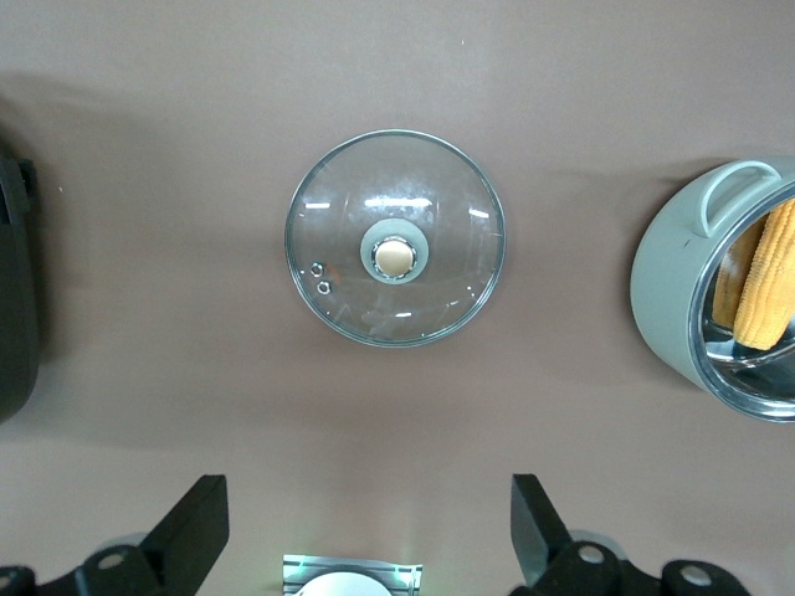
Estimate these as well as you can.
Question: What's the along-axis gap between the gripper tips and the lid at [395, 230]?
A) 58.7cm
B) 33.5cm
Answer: B

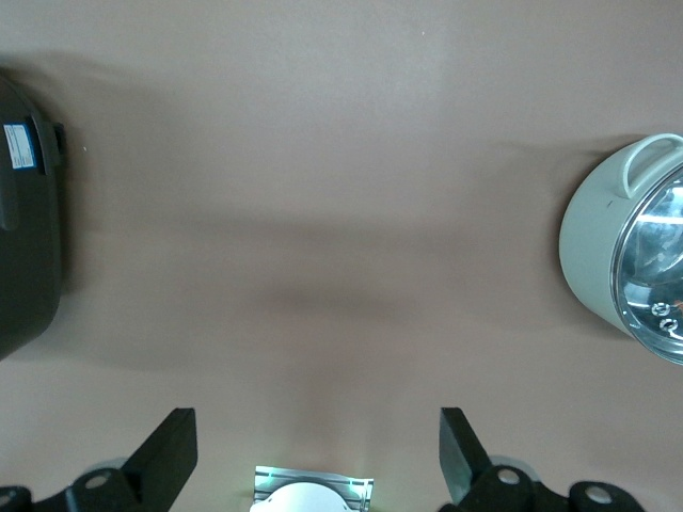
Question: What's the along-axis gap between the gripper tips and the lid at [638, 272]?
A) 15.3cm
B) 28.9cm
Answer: B

